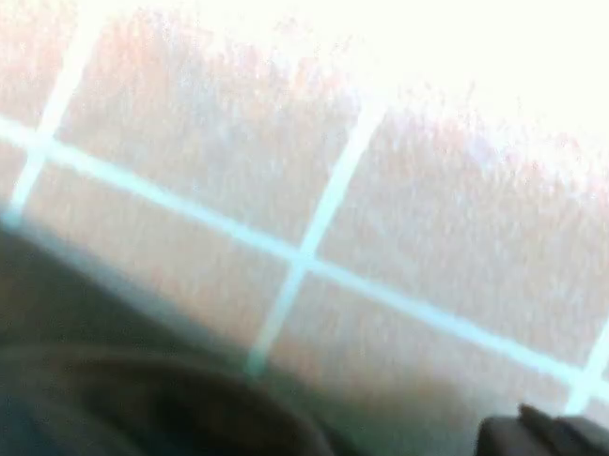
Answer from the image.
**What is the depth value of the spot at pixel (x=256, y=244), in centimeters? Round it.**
14

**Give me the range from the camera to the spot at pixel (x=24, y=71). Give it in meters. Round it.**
0.14

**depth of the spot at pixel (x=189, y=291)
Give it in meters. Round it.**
0.14

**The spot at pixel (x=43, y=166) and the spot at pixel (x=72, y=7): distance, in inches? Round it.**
1

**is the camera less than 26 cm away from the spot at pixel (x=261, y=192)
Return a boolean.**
True

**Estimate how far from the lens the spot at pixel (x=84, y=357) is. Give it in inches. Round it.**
5

